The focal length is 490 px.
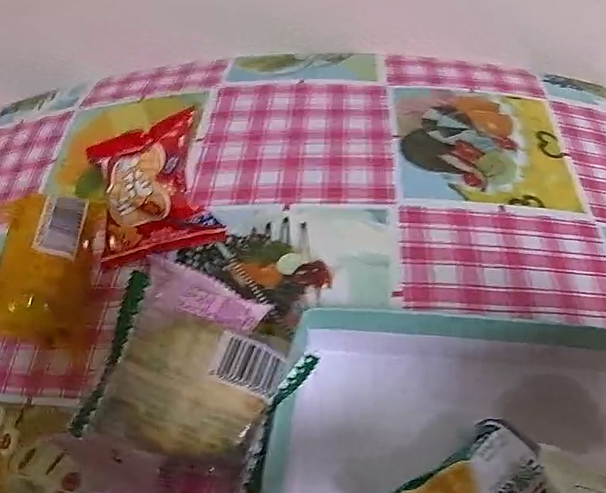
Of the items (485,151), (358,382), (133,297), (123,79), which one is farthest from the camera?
(123,79)

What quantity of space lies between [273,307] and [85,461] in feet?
0.37

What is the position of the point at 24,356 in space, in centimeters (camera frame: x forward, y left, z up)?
(22.8, 15.3, -5.1)

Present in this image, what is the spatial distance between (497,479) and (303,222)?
0.555 feet

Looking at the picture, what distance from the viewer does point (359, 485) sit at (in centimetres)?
16.9

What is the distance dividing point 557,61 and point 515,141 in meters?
0.13

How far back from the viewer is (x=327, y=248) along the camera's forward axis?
0.25 m

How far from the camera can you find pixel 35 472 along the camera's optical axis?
0.605ft

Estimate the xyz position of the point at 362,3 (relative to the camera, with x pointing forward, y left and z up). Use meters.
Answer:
(0.353, -0.044, 0.198)

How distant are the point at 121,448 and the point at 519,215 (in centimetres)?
23.8

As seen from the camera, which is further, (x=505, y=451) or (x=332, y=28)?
(x=332, y=28)

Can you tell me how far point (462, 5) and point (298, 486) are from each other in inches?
14.17

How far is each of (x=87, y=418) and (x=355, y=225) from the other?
0.17 metres

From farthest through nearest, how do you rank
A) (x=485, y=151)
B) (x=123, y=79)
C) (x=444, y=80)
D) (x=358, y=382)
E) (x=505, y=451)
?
(x=123, y=79) → (x=444, y=80) → (x=485, y=151) → (x=358, y=382) → (x=505, y=451)

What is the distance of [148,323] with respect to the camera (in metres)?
0.17

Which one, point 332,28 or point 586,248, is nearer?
point 586,248

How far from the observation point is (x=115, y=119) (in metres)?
0.35

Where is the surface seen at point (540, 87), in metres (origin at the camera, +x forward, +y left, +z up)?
(0.345, -0.185, 0.138)

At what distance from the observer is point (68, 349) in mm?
228

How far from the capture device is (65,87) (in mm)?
408

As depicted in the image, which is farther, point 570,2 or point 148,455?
point 570,2

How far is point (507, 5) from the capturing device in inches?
13.14

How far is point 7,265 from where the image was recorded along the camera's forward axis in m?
0.21
